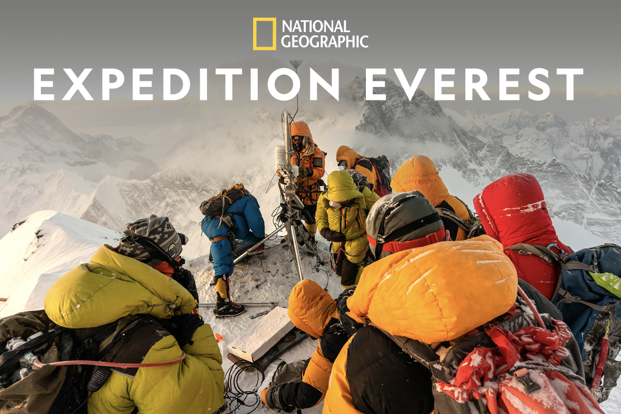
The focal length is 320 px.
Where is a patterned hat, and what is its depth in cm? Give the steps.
Pixel: (155, 236)
Opposite edges: (119, 242), (186, 238)
Size in the image = sqrt((186 - 119)^2 + (242 - 238)^2) = 67 px
Actual size ≈ 29.3 cm
Depth = focal length * actual size / size in the image = 320 * 29.3 / 67 = 139.9 cm
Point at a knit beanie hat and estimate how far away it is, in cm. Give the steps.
Pixel: (402, 223)
Opposite edges: (366, 232), (439, 215)
Size in the image = sqrt((439 - 366)^2 + (232 - 215)^2) = 75 px
Actual size ≈ 23.0 cm
Depth = focal length * actual size / size in the image = 320 * 23.0 / 75 = 98.1 cm
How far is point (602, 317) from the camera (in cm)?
106.6
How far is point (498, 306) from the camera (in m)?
0.698
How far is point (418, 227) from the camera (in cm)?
95.5
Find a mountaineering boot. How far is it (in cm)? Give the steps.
Pixel: (225, 299)
Opposite edges: (217, 276), (231, 316)
Size in the image = sqrt((231 - 217)^2 + (316 - 276)^2) = 42 px
Actual size ≈ 32.4 cm
Depth = focal length * actual size / size in the image = 320 * 32.4 / 42 = 246.9 cm
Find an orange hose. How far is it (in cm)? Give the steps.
Pixel: (109, 364)
Opposite edges: (34, 364), (184, 358)
Size in the image = sqrt((184 - 34)^2 + (364 - 358)^2) = 150 px
Actual size ≈ 45.0 cm
Depth = focal length * actual size / size in the image = 320 * 45.0 / 150 = 96.0 cm
